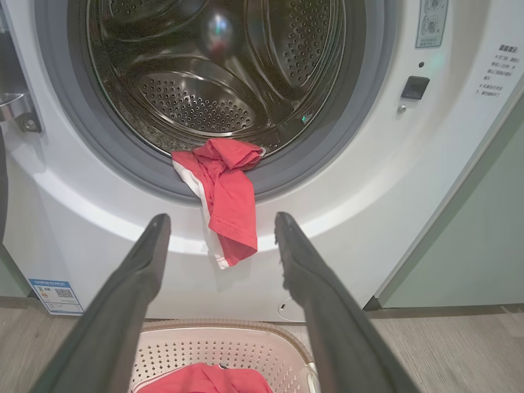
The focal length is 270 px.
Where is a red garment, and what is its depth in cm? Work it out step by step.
Location: (210, 167)
Edges: (210, 139), (257, 245)
Size in the image = √((257 − 210)² + (245 − 139)²) = 116 px
Physical size ≈ 15.4 cm
Distance = focal length × physical size ÷ size in the image = 270 × 15.4 ÷ 116 = 35.8 cm
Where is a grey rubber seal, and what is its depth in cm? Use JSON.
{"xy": [120, 149], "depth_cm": 31.7}
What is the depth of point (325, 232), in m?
0.374
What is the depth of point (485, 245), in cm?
41.3
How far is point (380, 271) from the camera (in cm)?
43.5
